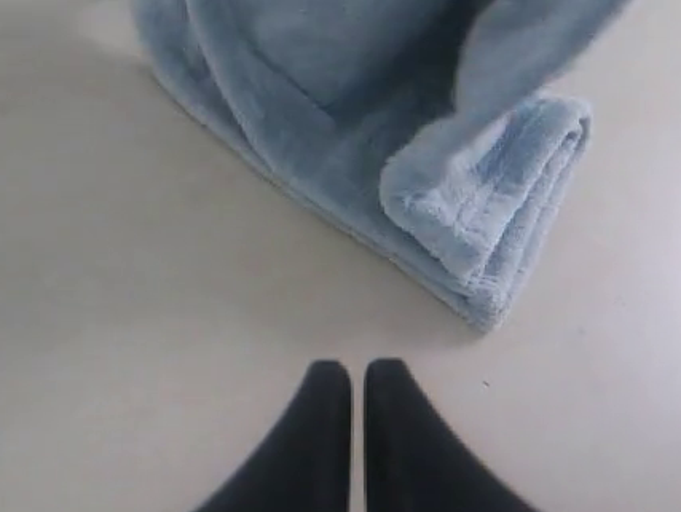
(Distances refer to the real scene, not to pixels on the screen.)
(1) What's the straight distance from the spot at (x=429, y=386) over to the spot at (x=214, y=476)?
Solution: The distance of the spot at (x=429, y=386) from the spot at (x=214, y=476) is about 10.7 cm.
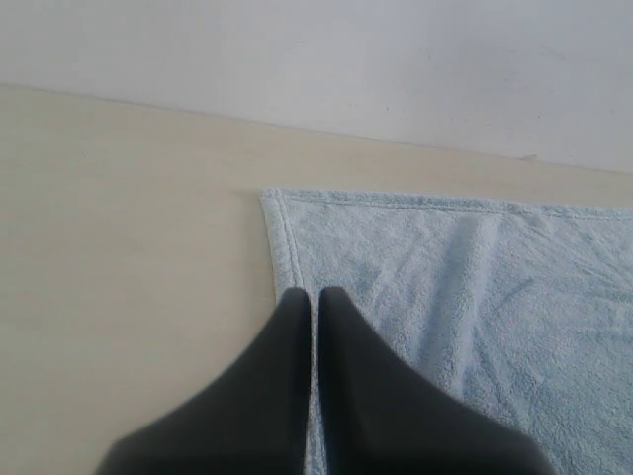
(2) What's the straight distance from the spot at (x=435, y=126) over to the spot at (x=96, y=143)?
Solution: The distance of the spot at (x=435, y=126) from the spot at (x=96, y=143) is about 43.9 cm.
